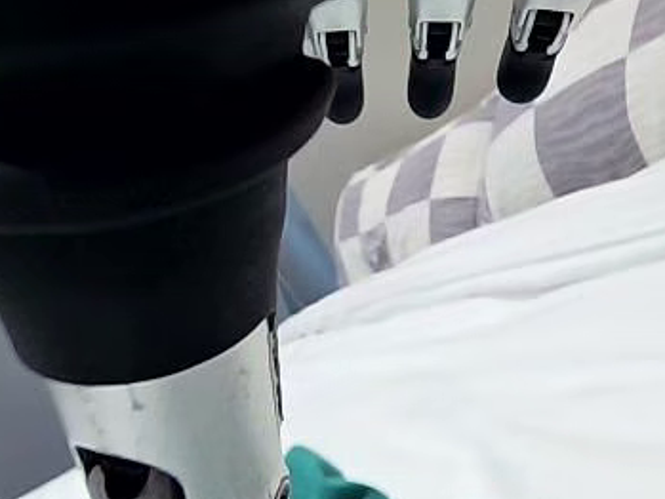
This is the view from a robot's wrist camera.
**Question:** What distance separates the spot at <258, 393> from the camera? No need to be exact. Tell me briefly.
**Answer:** Close to 8 centimeters.

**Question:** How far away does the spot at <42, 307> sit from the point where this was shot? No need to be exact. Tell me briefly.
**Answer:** Close to 6 centimeters.

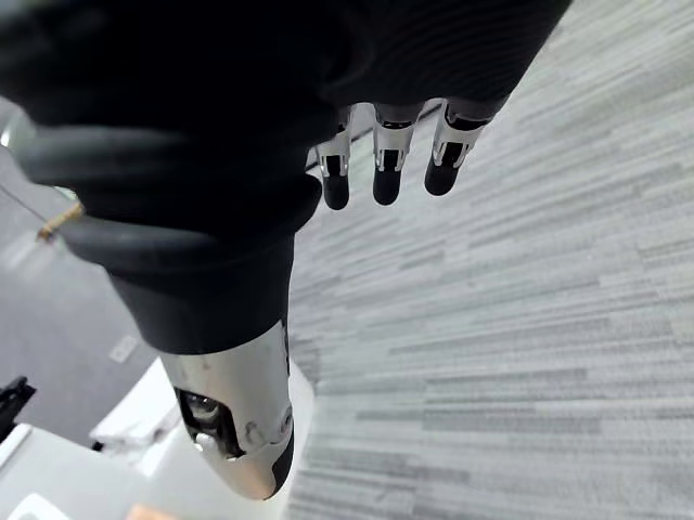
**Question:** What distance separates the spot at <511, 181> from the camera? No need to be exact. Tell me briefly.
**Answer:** Close to 120 centimeters.

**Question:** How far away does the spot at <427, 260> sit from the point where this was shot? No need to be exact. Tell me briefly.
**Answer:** Close to 120 centimeters.

